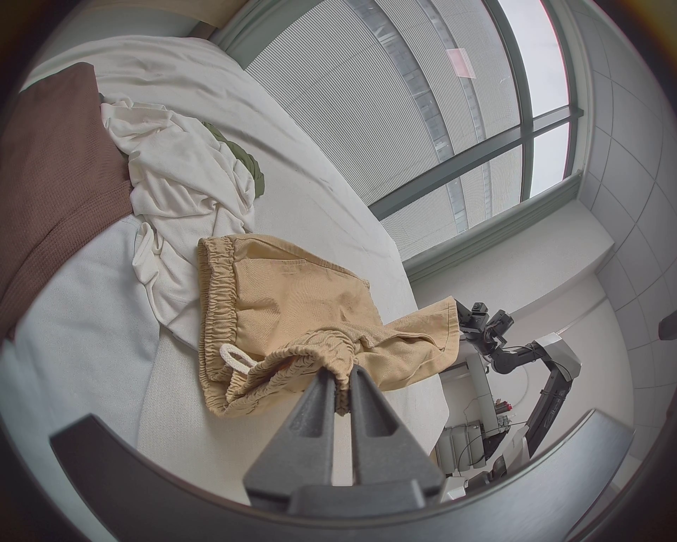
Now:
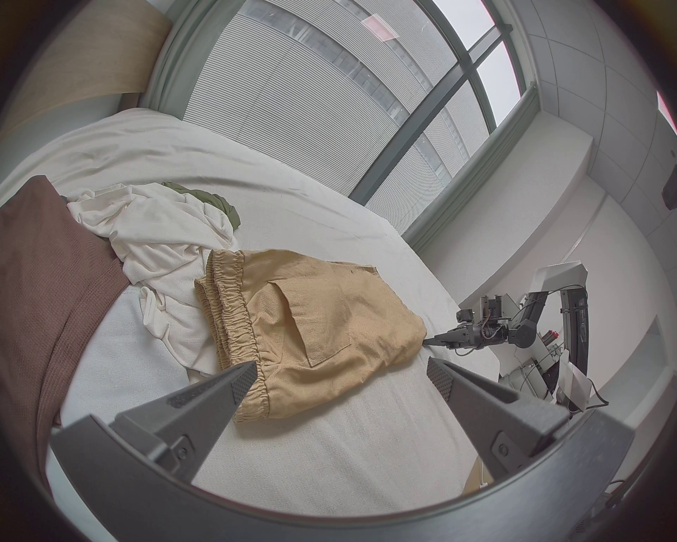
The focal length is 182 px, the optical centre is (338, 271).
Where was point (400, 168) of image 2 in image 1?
[426, 200]
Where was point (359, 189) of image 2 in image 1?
[380, 204]
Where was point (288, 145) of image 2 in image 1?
[333, 136]
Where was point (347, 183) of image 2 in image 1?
[371, 194]
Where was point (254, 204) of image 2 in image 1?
[282, 179]
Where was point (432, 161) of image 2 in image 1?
[456, 204]
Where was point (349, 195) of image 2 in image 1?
[369, 205]
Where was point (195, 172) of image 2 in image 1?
[238, 125]
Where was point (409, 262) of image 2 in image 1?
[401, 291]
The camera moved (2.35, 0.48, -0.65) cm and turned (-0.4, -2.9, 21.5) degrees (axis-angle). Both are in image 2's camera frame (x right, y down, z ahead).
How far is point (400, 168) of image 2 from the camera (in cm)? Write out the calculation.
In image 1: (426, 200)
Lens distortion: too large to triangulate
Depth: about 134.2 cm
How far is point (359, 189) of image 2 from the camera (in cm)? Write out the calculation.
In image 1: (380, 204)
Lens distortion: small
With the camera's turn undone = (380, 204) rotated by (0.4, 2.9, -21.5) degrees = (362, 189)
Shift in x = 362 - 359 = 3 px, too small to triangulate
Depth: about 142.4 cm
